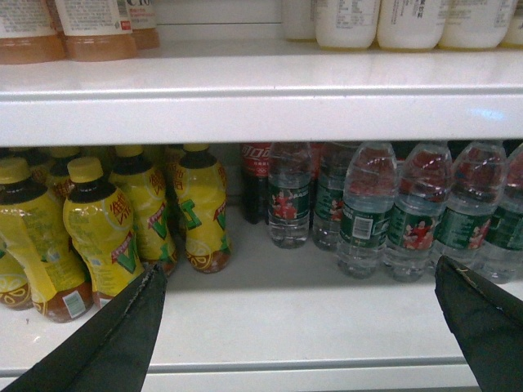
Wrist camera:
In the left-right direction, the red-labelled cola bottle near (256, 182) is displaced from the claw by three centimetres left.
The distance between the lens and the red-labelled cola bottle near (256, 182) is fifty-three centimetres.
